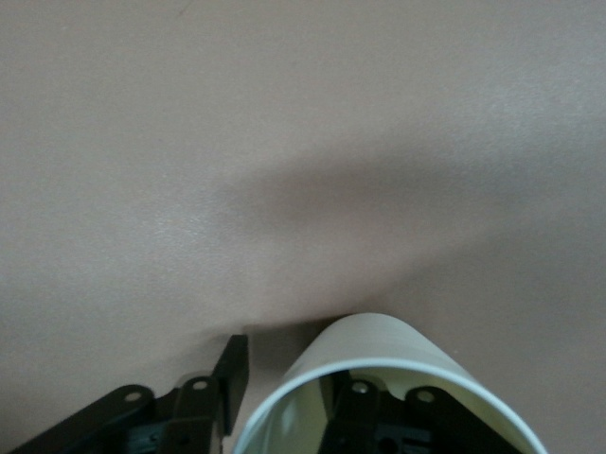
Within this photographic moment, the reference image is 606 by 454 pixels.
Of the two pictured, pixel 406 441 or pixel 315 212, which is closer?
pixel 406 441

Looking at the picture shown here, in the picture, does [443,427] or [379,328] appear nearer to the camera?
[443,427]

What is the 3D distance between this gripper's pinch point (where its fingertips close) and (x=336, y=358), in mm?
67

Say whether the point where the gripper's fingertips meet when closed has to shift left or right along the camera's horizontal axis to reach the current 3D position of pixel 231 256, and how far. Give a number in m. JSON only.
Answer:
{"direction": "left", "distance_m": 0.023}

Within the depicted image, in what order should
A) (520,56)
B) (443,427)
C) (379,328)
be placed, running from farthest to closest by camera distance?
(520,56), (379,328), (443,427)

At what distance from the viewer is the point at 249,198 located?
16.2 centimetres

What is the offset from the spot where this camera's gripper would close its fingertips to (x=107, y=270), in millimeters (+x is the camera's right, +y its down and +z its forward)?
(-80, -45, 1)

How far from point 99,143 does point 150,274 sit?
0.06 metres

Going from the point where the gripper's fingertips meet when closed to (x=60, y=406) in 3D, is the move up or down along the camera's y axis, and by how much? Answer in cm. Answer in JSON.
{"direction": "down", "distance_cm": 2.0}

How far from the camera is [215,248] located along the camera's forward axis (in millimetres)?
164

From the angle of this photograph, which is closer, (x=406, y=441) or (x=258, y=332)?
(x=406, y=441)

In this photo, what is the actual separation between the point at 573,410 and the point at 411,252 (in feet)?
0.34

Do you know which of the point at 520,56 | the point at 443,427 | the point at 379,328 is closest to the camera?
the point at 443,427

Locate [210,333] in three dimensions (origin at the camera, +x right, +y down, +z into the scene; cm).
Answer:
(-4.3, 4.7, 16.6)

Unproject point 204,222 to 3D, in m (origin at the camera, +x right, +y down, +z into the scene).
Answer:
(-0.045, -0.004, 0.163)

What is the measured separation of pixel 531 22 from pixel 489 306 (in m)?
0.12

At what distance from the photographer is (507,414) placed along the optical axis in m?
0.11

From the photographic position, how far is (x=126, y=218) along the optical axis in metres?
0.16

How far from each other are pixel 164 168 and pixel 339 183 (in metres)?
0.08

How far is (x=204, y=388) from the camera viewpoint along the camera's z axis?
0.383ft

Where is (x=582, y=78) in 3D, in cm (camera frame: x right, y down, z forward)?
(11.9, -6.5, 15.6)

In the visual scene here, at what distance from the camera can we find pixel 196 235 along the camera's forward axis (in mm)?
164

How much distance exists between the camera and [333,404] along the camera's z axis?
120 mm

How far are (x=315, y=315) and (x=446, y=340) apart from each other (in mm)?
60

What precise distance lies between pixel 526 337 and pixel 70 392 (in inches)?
8.30

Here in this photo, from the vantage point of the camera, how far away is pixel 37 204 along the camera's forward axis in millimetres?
164

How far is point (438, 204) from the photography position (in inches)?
6.33
